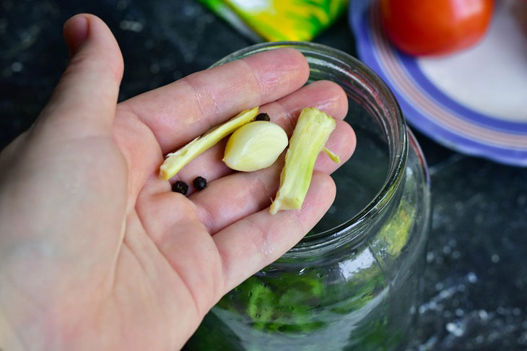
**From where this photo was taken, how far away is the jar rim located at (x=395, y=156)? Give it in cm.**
43.3 centimetres

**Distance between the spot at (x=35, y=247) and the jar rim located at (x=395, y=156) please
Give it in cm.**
16.9 centimetres

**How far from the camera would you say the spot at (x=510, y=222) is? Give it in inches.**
22.2 inches

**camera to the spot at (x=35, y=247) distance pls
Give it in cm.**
37.7 centimetres

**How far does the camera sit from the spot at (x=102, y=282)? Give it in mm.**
391 millimetres

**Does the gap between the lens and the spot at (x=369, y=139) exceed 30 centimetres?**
Yes

